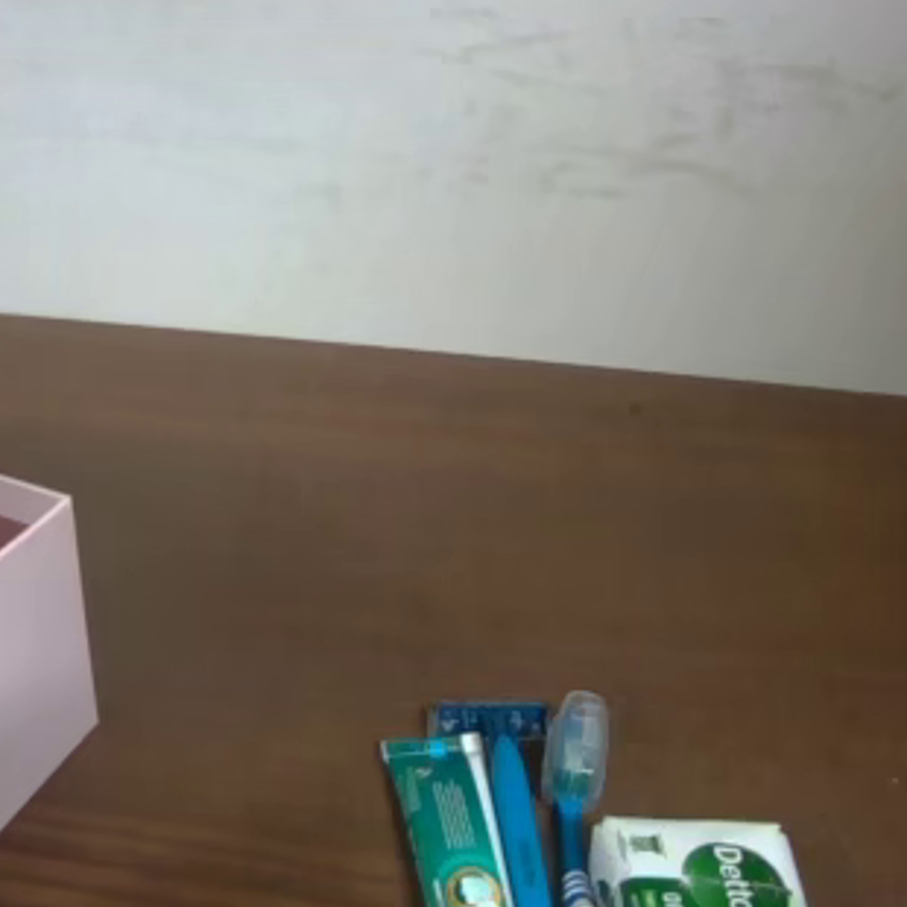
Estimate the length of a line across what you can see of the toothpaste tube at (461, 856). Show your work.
Real size ≈ 2.4 cm
Opposite edges: (416, 866), (499, 849)
Size in the image = √((499 - 416)² + (866 - 849)²) = 85 px
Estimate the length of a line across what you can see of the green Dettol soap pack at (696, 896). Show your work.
Real size ≈ 5.2 cm
Opposite edges: (601, 896), (803, 896)
Size in the image = 803 - 601 = 202 px
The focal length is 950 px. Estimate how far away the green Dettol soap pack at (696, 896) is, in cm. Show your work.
Depth = focal length × real size / size in the image = 950 × 5.2 / 202 = 24.5 cm
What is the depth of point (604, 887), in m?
0.259
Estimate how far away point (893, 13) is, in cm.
52.4
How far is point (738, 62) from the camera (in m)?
0.542
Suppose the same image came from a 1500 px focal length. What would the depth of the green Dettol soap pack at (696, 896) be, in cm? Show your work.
Depth = focal length × real size / size in the image = 1500 × 5.2 / 202 = 38.6 cm
